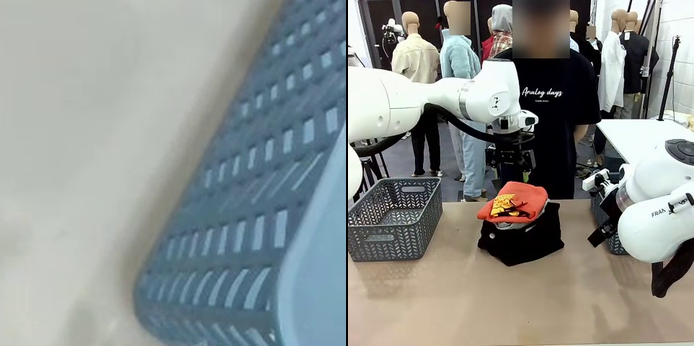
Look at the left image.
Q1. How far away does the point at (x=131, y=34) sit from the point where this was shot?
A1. Roughly 28.2 centimetres from the viewpoint.

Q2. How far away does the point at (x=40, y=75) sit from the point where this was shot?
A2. Roughly 26.2 centimetres from the viewpoint.

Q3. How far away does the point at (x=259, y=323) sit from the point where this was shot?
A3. Roughly 15.7 centimetres from the viewpoint.

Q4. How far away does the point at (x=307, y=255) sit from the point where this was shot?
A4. Roughly 29.4 centimetres from the viewpoint.

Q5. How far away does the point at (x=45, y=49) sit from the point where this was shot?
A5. Roughly 26.5 centimetres from the viewpoint.

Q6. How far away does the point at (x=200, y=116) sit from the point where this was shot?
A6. Roughly 28.9 centimetres from the viewpoint.

